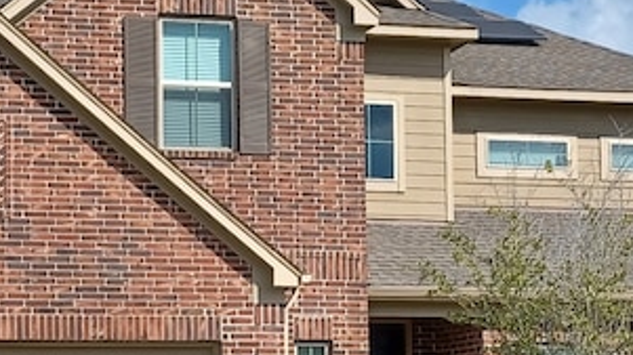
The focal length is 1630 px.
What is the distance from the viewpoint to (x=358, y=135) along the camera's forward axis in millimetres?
19107

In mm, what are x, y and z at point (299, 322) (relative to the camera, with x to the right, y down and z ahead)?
(-192, 1663, 18688)

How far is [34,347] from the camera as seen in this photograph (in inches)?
643

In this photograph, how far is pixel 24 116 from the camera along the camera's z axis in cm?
1631

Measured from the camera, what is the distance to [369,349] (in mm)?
20050

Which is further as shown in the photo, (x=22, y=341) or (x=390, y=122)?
(x=390, y=122)

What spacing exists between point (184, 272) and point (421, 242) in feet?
15.7

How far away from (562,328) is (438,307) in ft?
19.5

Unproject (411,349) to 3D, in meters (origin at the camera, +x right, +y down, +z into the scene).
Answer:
(1.21, 2.21, 20.92)

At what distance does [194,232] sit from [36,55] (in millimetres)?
2394

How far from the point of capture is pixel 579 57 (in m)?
23.9

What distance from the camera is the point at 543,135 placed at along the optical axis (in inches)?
889

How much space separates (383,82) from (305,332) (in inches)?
153

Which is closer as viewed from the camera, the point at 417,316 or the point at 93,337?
the point at 93,337

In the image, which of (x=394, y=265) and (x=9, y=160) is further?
(x=394, y=265)

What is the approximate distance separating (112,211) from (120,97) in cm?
221

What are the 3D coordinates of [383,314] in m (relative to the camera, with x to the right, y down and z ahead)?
(0.81, 1.64, 19.65)

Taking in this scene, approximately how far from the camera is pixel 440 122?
2123cm

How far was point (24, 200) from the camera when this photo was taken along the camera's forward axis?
16225 millimetres

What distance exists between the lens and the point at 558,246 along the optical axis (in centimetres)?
1942

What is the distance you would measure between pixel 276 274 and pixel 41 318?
245 centimetres
